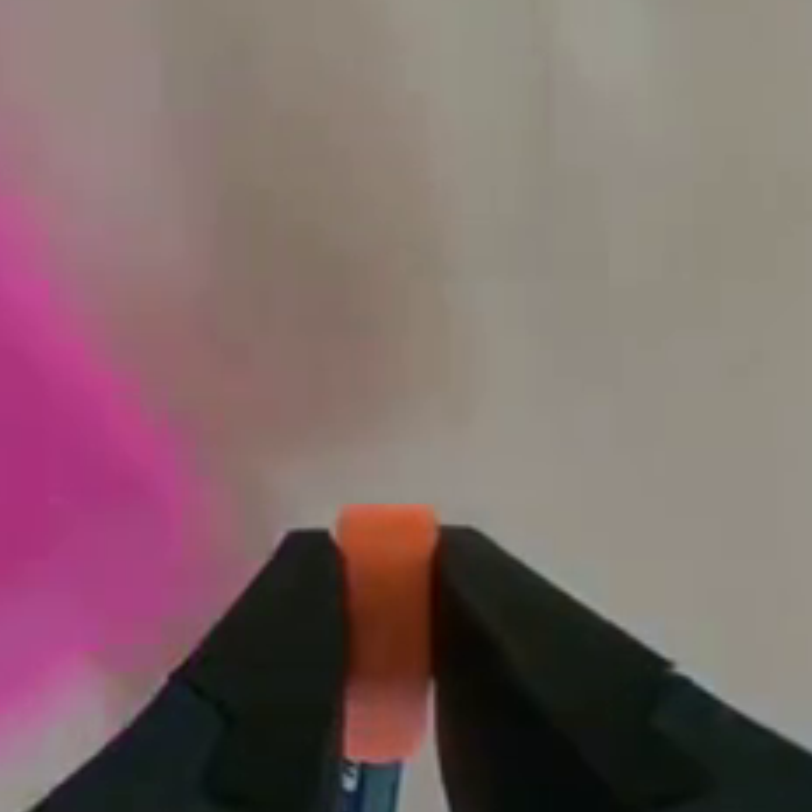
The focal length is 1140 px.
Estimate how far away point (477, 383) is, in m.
0.238
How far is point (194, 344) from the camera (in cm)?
23.7
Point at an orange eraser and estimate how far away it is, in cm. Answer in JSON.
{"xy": [386, 533], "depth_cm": 10.1}
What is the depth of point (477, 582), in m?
0.094
